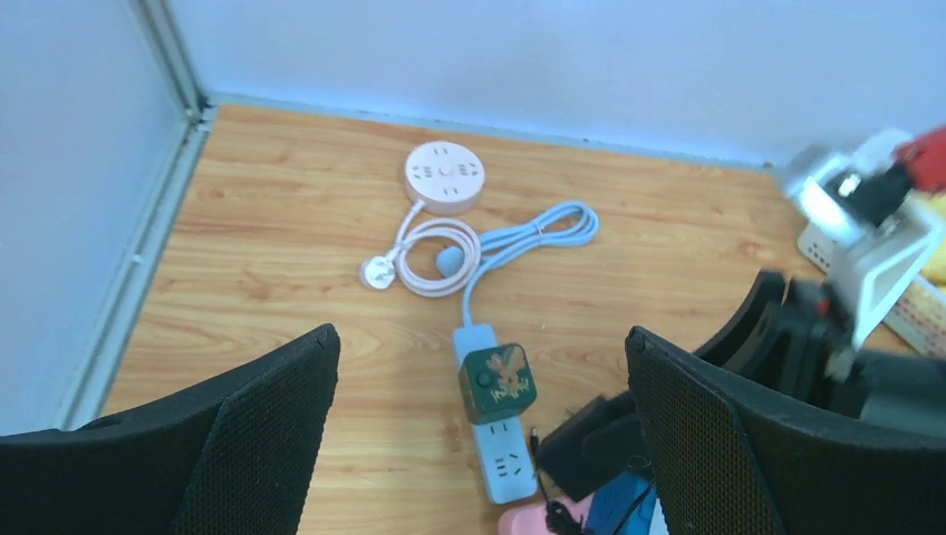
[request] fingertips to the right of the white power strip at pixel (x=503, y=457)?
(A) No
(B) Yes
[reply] A
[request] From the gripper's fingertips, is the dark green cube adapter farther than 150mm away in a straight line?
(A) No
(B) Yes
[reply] B
